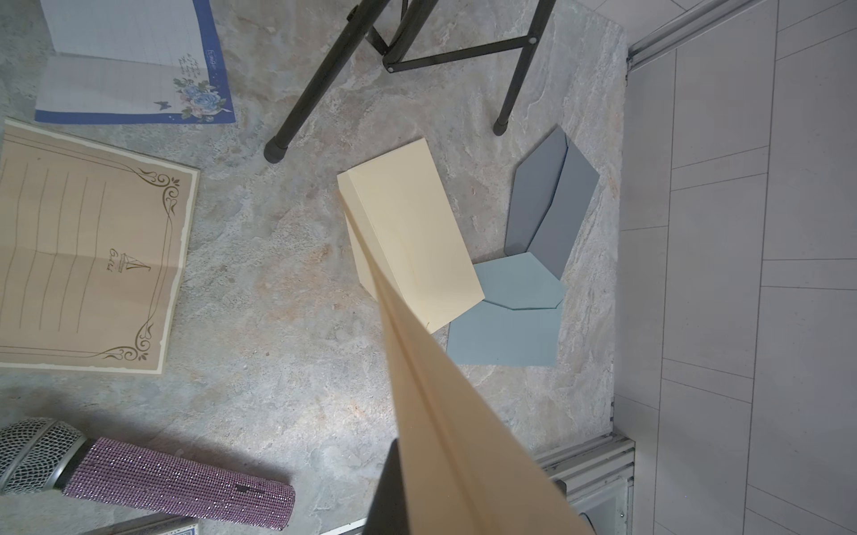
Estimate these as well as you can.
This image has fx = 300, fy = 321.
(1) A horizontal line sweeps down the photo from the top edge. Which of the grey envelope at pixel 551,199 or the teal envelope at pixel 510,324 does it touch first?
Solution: the grey envelope
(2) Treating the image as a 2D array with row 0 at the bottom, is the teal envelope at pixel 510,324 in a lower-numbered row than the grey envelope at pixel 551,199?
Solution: yes
